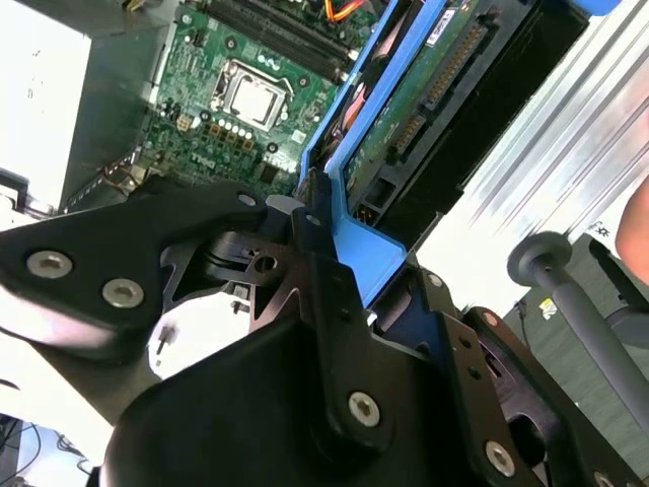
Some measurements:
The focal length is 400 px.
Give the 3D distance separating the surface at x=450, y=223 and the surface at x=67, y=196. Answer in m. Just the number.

0.400

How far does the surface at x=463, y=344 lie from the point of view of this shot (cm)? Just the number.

9.6

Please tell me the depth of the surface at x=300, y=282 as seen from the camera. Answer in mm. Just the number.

91

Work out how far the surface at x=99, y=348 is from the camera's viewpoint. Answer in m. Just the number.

0.063

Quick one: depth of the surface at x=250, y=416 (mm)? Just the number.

61

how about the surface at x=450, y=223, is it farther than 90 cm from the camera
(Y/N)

N

